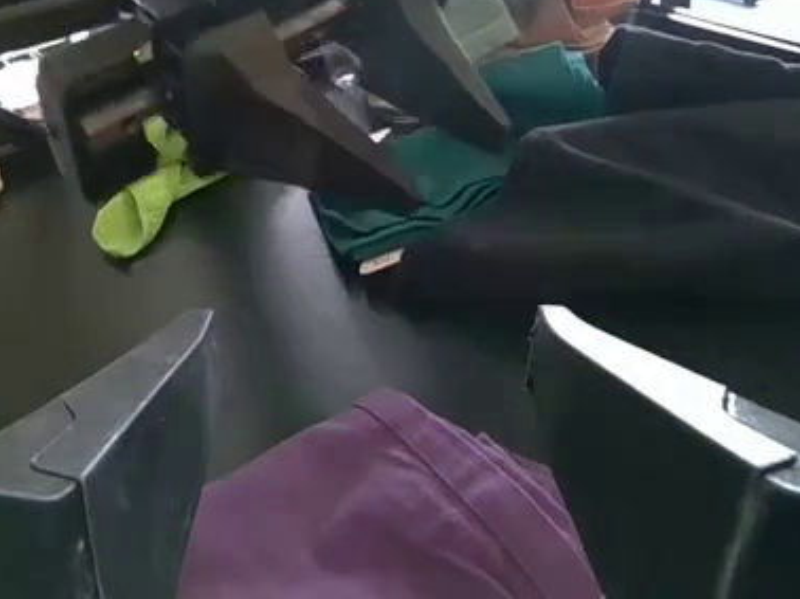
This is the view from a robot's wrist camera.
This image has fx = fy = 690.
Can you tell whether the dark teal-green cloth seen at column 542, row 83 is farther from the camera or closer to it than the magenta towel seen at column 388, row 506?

Farther.

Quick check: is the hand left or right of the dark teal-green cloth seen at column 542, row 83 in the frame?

Left.

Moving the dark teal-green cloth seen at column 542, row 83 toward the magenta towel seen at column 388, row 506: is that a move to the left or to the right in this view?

Left.

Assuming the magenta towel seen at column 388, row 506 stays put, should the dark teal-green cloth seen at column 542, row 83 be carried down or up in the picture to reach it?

Down.

